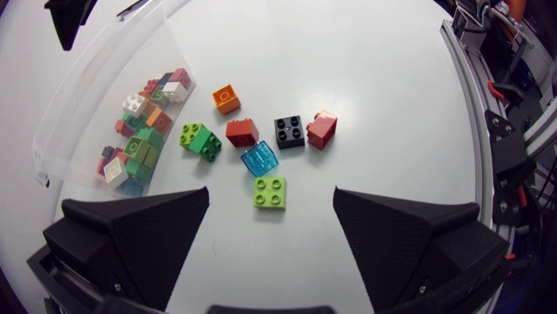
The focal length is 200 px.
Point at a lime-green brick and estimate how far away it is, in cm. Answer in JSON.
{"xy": [190, 129], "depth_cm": 25.8}
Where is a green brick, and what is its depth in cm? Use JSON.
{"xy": [270, 194], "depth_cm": 19.6}
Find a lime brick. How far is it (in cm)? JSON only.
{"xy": [136, 149], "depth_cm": 22.5}
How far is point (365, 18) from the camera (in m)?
0.33
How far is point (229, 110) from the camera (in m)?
0.28
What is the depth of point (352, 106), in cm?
24.3
